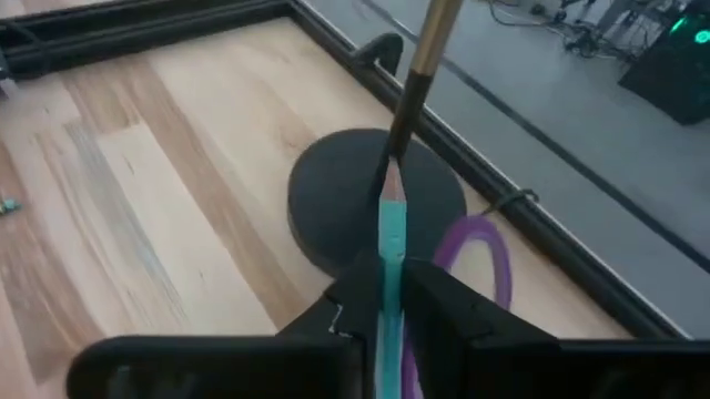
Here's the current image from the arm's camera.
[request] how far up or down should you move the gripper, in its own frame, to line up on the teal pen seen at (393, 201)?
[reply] Up by 19 millimetres.
